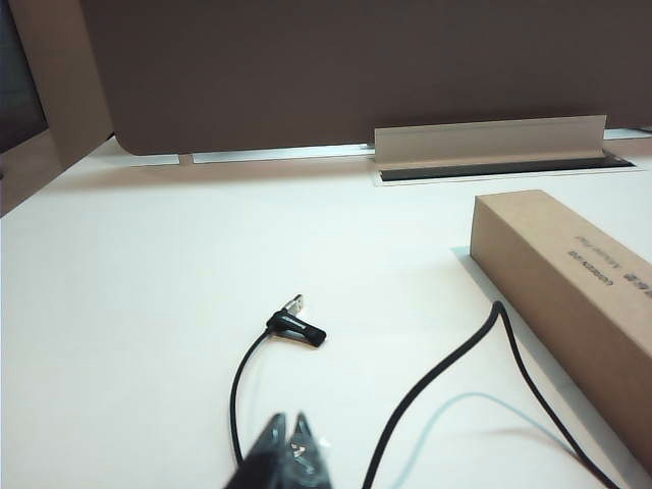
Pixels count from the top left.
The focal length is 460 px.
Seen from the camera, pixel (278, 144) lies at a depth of 766 mm.
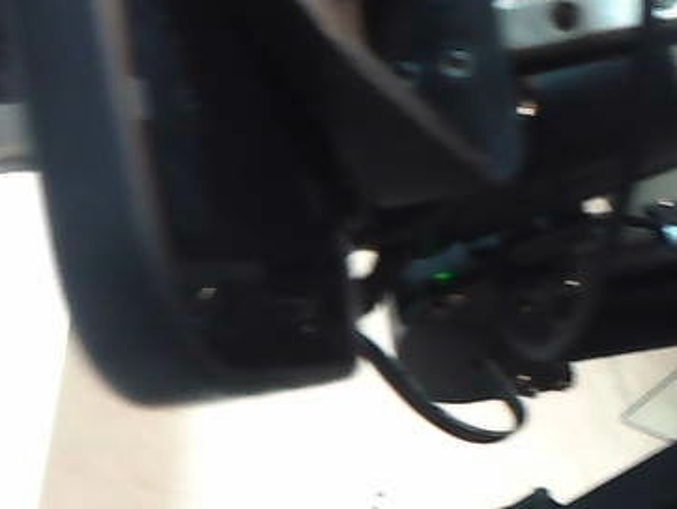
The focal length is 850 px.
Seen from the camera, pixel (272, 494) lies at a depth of 1560 mm.
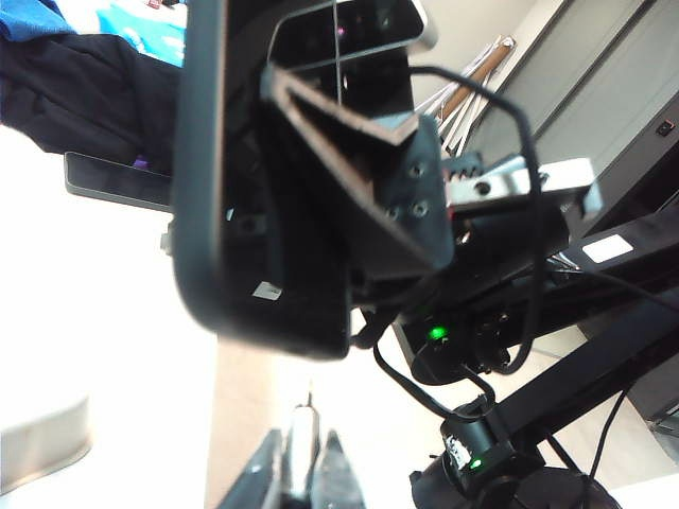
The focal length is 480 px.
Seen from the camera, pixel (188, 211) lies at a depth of 85 mm.
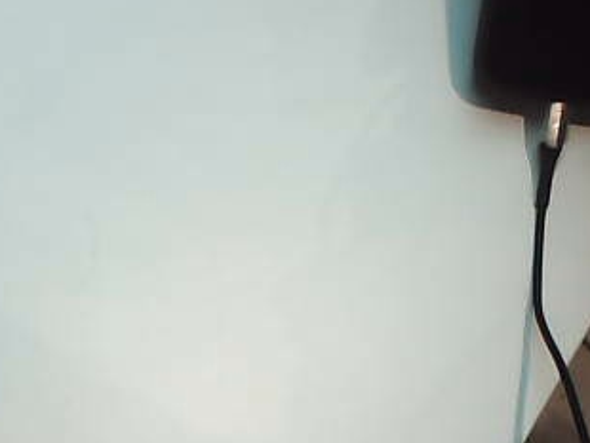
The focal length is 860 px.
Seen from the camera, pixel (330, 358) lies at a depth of 323 mm.
